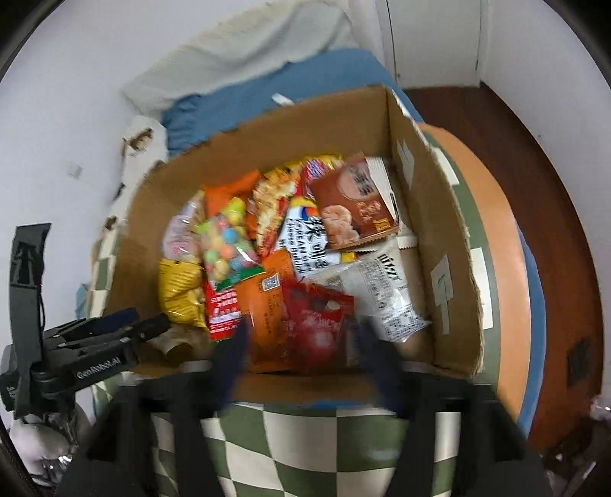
Question: Do you see a white packet anywhere?
Answer: yes

Question: Pixel x=338, y=131 or pixel x=403, y=339, farther from camera?
Answer: pixel x=338, y=131

Question: Where in the image do you see a red packet, and how far from the camera (in centimetres)?
Answer: x=317, y=325, 19.7 cm

Question: Locate an orange packet with one point.
Answer: x=264, y=321

